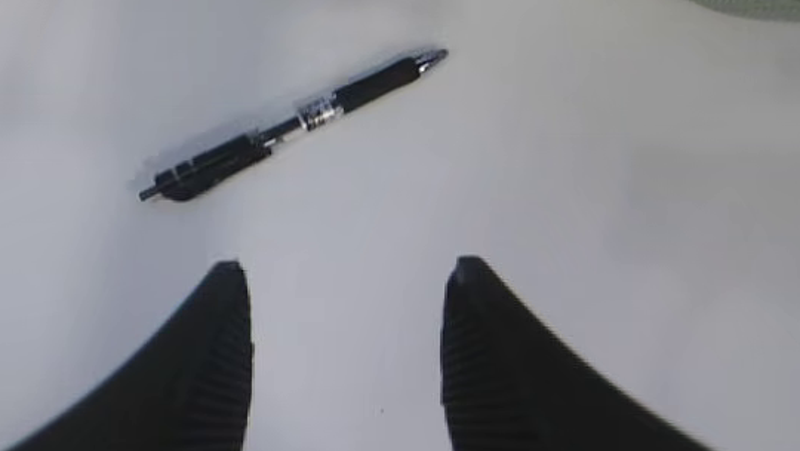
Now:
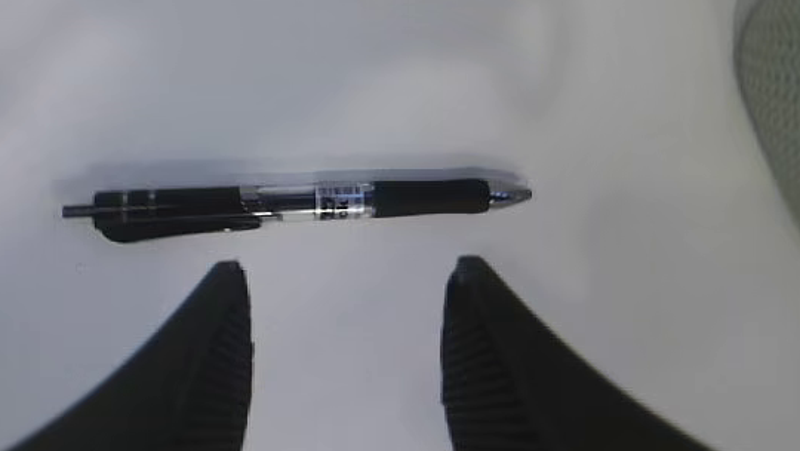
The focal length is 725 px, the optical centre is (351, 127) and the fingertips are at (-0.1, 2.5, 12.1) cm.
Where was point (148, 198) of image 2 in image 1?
[189, 165]
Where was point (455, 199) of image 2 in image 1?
[395, 76]
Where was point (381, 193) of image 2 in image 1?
[342, 96]
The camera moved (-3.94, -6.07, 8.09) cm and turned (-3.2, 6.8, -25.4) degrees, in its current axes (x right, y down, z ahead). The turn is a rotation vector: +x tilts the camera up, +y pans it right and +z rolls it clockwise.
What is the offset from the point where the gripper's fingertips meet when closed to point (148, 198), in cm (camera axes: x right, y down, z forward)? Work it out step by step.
Match in image 1: (189, 165)
Lens distortion: small
Without the rotation = (189, 165) rotated by (3.2, -6.8, 25.4) degrees = (107, 31)
Disparity in y = 31 - 198 = -167 px
Pixels from centre = 31 - 127 = -96 px
Depth = (focal length * move down - pixels from centre * move ahead) / disparity = (725 * (-6.07) - (-96) * 8.09) / (-167) = (-4400.75 - (-776.64)) / (-167) = -3624.11 / (-167) = 21.7 cm
Right of the camera = (x - centre x) * depth / focal length = (148 - 351) * 21.7 / 725 = -6.1 cm
Down from the camera = (y - centre y) * depth / focal length = (198 - 127) * 21.7 / 725 = 2.1 cm
From the fingertips = (right, down, depth) - fingertips = (-6.1, 2.1, 21.7) - (-0.1, 2.5, 12.1) = (-6.0, -0.4, 9.6) cm
If I closed now, would that point be between the fingertips? no
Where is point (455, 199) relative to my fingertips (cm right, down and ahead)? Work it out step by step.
Match in image 1: (395, 76)
Lens distortion: small
Without the rotation = (395, 76) rotated by (3.2, -6.8, 25.4) degrees = (338, 42)
Disparity in y = 42 - 199 = -157 px
Pixels from centre = 42 - 127 = -85 px
Depth = (focal length * move down - pixels from centre * move ahead) / disparity = (725 * (-6.07) - (-85) * 8.09) / (-157) = (-4400.75 - (-687.65)) / (-157) = -3713.1 / (-157) = 23.7 cm
Right of the camera = (x - centre x) * depth / focal length = (455 - 351) * 23.7 / 725 = 3.4 cm
Down from the camera = (y - centre y) * depth / focal length = (199 - 127) * 23.7 / 725 = 2.4 cm
From the fingertips = (right, down, depth) - fingertips = (3.4, 2.4, 23.7) - (-0.1, 2.5, 12.1) = (3.5, -0.1, 11.6) cm
If I closed now, would that point be between the fingertips? no
